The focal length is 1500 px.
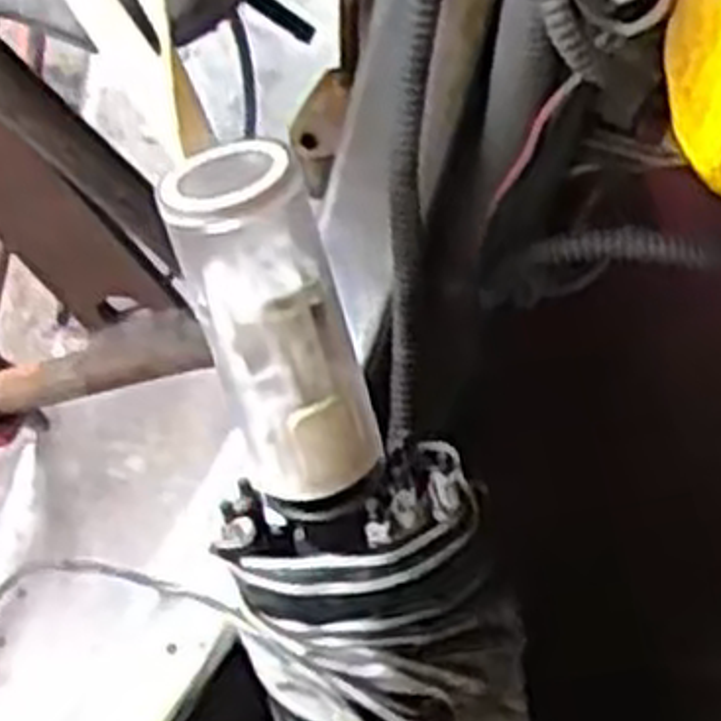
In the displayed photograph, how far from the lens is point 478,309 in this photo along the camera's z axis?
40.7 centimetres

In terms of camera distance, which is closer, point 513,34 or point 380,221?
point 513,34

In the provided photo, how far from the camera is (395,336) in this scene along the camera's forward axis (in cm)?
39.2

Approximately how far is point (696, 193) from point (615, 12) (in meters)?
0.120

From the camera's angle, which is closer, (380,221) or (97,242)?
(380,221)

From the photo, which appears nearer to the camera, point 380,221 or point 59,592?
point 380,221

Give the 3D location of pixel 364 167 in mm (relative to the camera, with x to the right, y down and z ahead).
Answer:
(1, -49, 379)

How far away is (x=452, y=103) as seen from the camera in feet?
1.201

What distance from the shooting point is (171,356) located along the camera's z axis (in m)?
0.477

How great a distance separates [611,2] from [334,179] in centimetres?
9.4

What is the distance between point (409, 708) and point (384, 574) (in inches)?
1.35

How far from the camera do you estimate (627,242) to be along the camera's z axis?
0.395 m

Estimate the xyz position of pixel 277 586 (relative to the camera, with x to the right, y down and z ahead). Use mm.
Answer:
(-20, 54, 363)

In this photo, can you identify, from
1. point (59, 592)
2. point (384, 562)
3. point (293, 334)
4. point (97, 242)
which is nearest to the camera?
point (293, 334)

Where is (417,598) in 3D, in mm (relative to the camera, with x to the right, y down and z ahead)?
(14, 57, 361)

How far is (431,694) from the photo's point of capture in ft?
1.215

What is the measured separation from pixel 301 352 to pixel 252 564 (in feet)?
0.210

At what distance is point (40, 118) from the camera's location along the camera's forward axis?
0.383m

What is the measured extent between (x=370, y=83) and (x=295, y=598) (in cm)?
12.6

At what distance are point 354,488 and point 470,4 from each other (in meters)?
0.115

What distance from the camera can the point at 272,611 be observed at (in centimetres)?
36.8

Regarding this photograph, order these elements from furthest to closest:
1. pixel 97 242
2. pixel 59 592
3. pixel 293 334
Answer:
pixel 59 592 → pixel 97 242 → pixel 293 334

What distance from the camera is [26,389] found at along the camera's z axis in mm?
509
